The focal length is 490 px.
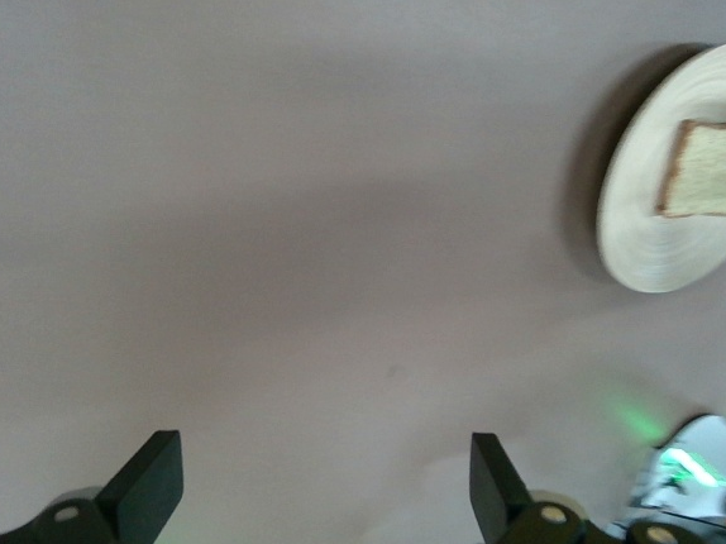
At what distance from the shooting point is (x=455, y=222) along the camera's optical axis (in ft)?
1.738

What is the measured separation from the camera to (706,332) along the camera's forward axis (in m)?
0.816

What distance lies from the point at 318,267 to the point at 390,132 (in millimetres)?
148

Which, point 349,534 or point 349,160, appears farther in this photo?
point 349,534

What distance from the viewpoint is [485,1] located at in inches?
17.31

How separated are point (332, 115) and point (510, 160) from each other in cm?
20.5

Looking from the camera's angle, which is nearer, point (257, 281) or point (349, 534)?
point (257, 281)

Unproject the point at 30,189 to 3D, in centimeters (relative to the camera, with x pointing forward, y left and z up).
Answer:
(36.7, 25.2, 6.3)

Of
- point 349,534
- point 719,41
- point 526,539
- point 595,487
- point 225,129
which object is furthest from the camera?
point 595,487

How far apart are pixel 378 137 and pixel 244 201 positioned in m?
0.137

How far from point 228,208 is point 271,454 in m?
0.305

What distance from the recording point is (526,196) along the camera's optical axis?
551 millimetres

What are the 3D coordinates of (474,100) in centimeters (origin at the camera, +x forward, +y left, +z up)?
(47.8, -10.9, 16.7)

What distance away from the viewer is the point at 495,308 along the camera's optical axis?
606mm

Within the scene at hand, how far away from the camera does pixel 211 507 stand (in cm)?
57.1

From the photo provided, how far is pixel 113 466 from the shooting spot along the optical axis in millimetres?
498

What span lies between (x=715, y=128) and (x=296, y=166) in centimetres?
49.6

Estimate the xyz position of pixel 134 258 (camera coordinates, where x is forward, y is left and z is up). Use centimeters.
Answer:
(41.8, 19.6, 1.1)

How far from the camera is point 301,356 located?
0.528m

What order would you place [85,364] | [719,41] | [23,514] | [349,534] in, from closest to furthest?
[85,364], [23,514], [719,41], [349,534]

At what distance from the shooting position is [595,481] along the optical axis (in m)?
0.889

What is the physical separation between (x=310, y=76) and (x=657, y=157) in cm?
43.5

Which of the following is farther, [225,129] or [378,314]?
[378,314]
